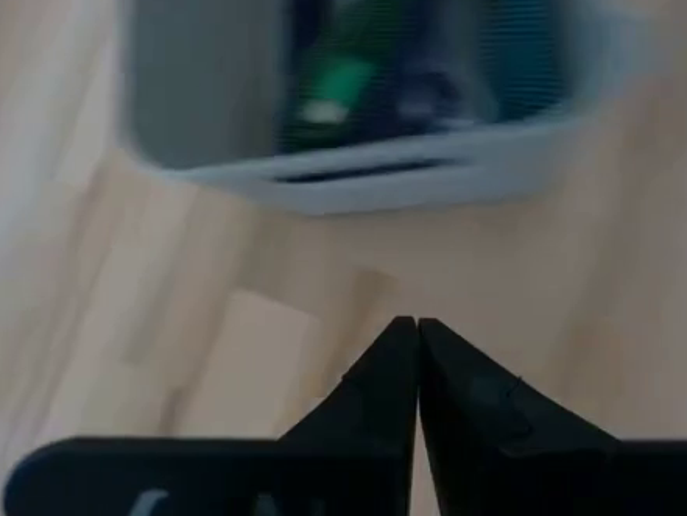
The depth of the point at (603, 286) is 17.3 cm.
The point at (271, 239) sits 21.8 cm from the camera.
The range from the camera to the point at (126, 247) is 24.3 cm.
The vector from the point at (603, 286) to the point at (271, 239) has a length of 13.2 cm.
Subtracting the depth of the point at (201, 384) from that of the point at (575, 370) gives -4.7 cm.
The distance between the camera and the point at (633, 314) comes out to 16.9 cm.
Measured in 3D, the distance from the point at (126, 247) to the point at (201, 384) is 7.5 cm.
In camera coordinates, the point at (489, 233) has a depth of 18.9 cm.
